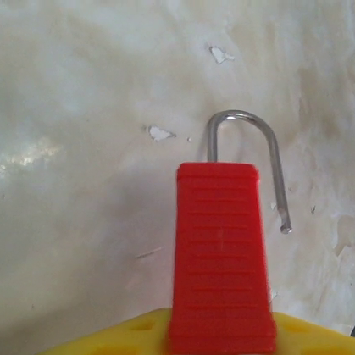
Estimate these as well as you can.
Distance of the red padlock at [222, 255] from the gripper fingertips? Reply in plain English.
About 1.3 inches from the red padlock at [222, 255].
